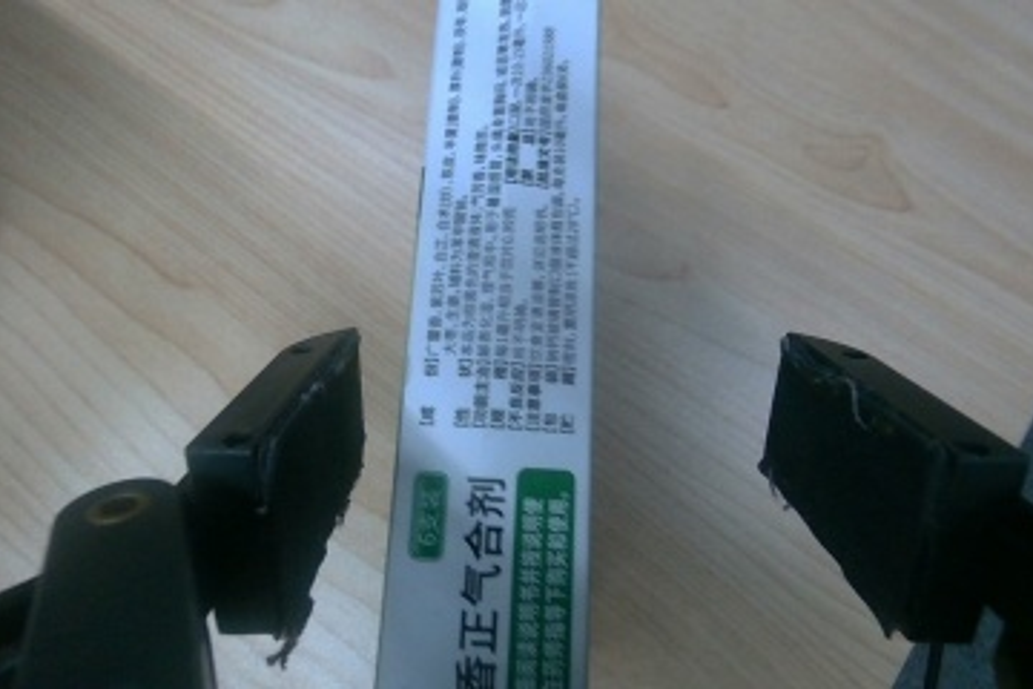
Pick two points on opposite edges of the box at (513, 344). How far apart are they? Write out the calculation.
True span ≈ 2.7 cm
Endpoints: (409, 341), (593, 348)
Span in pixels = sqrt((593 - 409)^2 + (348 - 341)^2) = 184 px
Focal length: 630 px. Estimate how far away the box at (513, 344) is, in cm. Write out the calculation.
Depth = focal length * true span / span in pixels = 630 * 2.7 / 184 = 9.2 cm
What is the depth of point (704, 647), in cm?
16.7
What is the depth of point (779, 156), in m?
0.202
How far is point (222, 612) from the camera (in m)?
0.071
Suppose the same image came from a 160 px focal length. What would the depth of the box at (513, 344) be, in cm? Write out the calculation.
Depth = focal length * true span / span in pixels = 160 * 2.7 / 184 = 2.3 cm
